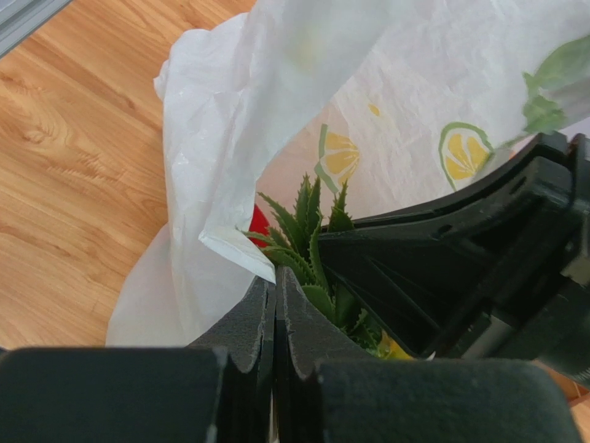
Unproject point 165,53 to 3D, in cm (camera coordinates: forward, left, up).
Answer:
(46.7, 15.5, 19.9)

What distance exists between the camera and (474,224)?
0.475 ft

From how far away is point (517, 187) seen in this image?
0.461 feet

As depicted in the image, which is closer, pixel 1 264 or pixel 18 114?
pixel 1 264

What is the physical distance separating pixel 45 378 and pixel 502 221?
142 mm

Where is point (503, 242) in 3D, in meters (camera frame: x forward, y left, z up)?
(0.146, -0.075, -0.007)

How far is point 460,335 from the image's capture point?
0.162 metres

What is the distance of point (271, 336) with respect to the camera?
8.6 cm

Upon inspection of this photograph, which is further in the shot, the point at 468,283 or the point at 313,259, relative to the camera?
the point at 313,259

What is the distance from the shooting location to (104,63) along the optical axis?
41.9cm

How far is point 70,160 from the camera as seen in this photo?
1.188 ft

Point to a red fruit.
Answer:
(259, 224)

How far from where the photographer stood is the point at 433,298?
0.177m

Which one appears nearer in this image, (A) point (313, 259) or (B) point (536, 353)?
(B) point (536, 353)

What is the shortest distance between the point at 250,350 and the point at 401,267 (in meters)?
0.117

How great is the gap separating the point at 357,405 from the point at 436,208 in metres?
0.161

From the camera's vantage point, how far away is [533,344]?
0.143 metres

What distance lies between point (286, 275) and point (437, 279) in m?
0.072
